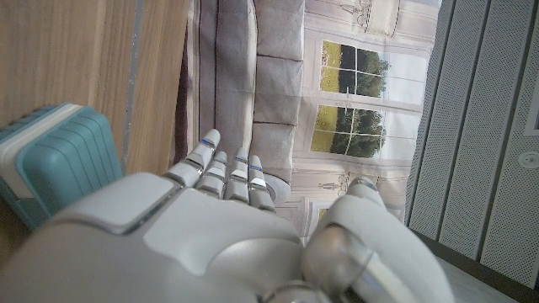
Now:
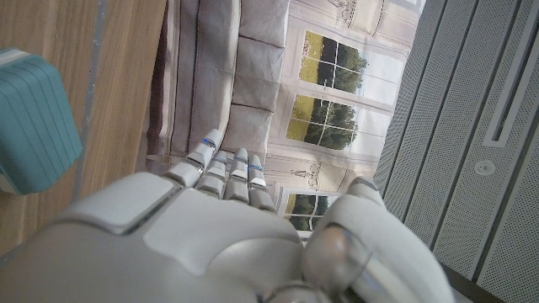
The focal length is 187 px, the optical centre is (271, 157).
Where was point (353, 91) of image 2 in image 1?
[377, 95]
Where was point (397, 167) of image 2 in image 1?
[424, 167]
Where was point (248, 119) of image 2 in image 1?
[271, 136]
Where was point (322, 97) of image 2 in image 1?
[346, 105]
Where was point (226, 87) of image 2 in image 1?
[247, 106]
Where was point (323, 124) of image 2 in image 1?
[349, 132]
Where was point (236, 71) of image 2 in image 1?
[256, 89]
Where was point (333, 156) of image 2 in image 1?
[362, 165]
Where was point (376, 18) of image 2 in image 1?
[393, 18]
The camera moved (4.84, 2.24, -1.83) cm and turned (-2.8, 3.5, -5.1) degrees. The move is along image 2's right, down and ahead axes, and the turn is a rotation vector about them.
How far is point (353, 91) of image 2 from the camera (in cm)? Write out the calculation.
In image 1: (377, 95)
Lens distortion: small
With the camera's turn undone = (377, 95) rotated by (2.8, -3.5, 5.1) degrees = (369, 96)
Shift in x = 369 − 353 = 16 px
Pixels from centre = 369 − 271 = 98 px
Depth = (focal length × move right − pixels from centre × move ahead) / shift = (187 × 4.84 − 98 × (-1.83)) / 16 = (905.08 − (-179.34)) / 16 = 1084.42 / 16 = 67.8 cm
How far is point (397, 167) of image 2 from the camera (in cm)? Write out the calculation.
In image 1: (424, 167)
Lens distortion: small
With the camera's turn undone = (424, 167) rotated by (2.8, -3.5, 5.1) degrees = (404, 170)
Shift in x = 404 − 397 = 7 px, too small to triangulate
Estimated depth ≈ 137.2 cm
